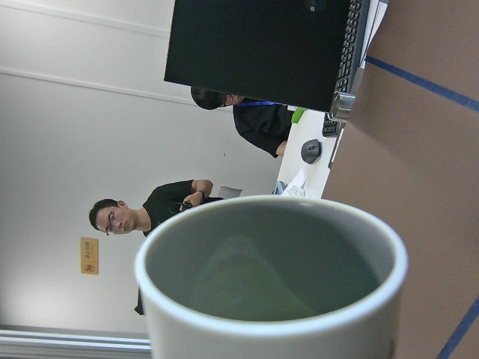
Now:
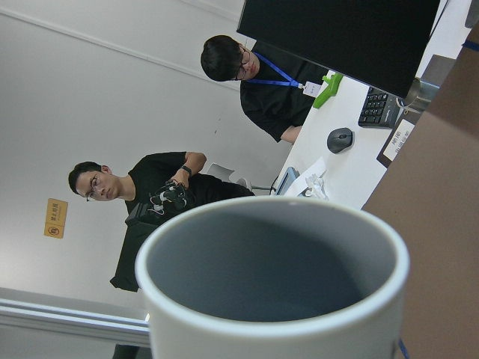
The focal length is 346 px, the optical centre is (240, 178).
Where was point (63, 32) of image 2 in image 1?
[73, 85]
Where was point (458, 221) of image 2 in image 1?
hidden
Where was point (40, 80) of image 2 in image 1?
[58, 131]
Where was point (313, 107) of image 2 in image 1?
[293, 122]
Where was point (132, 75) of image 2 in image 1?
[140, 114]
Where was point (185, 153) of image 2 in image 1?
[192, 181]
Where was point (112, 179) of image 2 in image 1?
[128, 213]
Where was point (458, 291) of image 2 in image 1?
hidden
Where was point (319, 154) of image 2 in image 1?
[299, 166]
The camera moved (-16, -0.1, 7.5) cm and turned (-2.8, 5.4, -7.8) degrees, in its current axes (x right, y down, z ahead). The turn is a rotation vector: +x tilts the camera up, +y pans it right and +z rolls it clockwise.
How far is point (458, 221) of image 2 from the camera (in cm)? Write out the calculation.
Match in image 1: hidden, so can't triangulate
Depth ≈ 47.9 cm
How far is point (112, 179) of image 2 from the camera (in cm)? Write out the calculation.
Match in image 1: (128, 213)
Lens distortion: small
Corrected for the turn = (128, 213) rotated by (2.8, -5.4, 7.8) degrees = (88, 179)
Parallax in x = 88 - 112 = -24 px
Pixels from centre = 88 - 240 = -152 px
Depth = (focal length * move right - pixels from centre * move ahead) / parallax = (346 * (-16) - (-152) * 7.5) / (-24) = (-5536 - (-1140)) / (-24) = -4396 / (-24) = 183.2 cm
